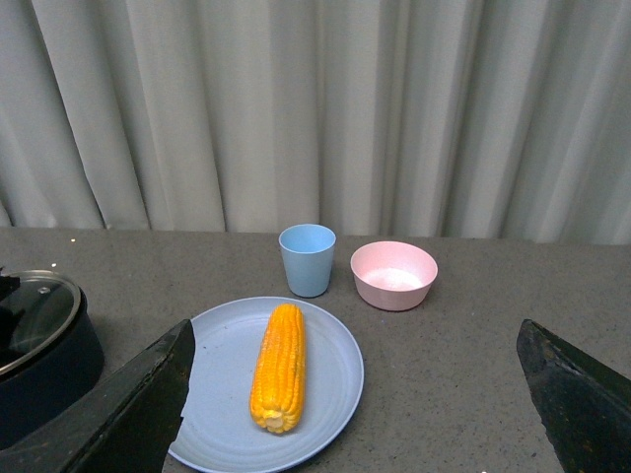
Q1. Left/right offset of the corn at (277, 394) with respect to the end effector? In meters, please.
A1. Close to 0.044 m left.

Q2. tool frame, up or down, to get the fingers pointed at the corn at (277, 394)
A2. Shift down.

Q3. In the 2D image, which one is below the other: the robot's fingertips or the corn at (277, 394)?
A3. The corn at (277, 394) appears below the robot's fingertips in the 2D image.

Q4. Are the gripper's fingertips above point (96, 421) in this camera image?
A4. Yes.

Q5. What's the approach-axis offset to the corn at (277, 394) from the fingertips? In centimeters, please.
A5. Close to 16.4 cm.

